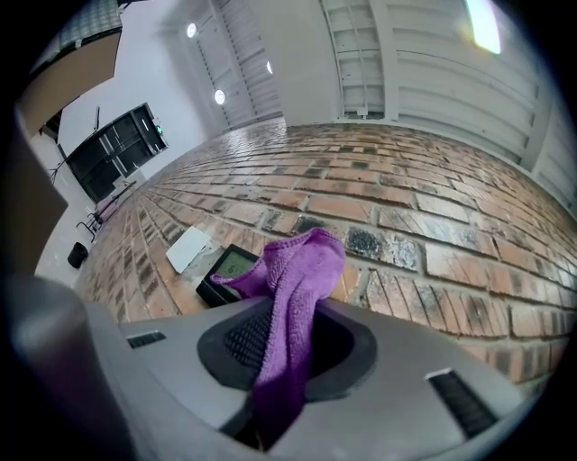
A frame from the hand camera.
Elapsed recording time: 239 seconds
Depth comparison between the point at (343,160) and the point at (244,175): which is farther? The point at (244,175) is deeper.
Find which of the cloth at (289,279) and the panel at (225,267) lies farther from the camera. The panel is farther.
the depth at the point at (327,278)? Around 10.0 cm.
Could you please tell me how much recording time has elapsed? The elapsed recording time is 239 seconds.
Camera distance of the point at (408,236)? 15.4 cm or so.
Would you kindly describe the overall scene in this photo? The wide-angle view shows an indoor space with a reddish-brown brick surface, white walls and a white ceiling with bright lights. In the foreground, a purple cloth hangs at a grey and black gripper, with a dark device with a greenish screen just behind it. A dark-framed window or door is visible on the left.
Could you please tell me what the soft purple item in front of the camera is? It appears to be a purple cloth.
